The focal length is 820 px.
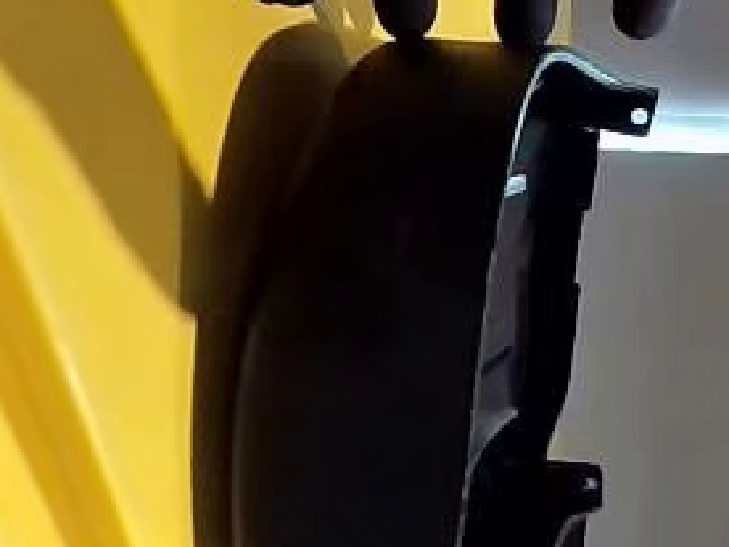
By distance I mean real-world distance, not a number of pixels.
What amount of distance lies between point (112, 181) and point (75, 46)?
0.064ft

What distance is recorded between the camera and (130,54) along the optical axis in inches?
5.09

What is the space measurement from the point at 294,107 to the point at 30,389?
73 mm

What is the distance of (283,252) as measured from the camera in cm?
14.2

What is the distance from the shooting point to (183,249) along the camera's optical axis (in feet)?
0.473

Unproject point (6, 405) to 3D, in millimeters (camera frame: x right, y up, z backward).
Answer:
(-48, -18, -119)

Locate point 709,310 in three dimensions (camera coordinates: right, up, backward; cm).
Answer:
(38.7, -4.2, -88.4)

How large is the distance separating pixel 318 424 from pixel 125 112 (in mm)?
56

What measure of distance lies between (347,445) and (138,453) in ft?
0.109

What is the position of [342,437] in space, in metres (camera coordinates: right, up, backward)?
(-0.003, -0.026, -0.132)

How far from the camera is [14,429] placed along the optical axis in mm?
121

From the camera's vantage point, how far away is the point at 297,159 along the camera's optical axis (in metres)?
0.168

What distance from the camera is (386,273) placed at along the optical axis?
131 millimetres

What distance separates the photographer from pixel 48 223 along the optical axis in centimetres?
11.8

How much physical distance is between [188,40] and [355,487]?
0.251 feet

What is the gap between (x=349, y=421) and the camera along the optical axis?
0.432ft

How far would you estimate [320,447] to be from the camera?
13.4 centimetres

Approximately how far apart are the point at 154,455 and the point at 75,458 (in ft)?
0.055
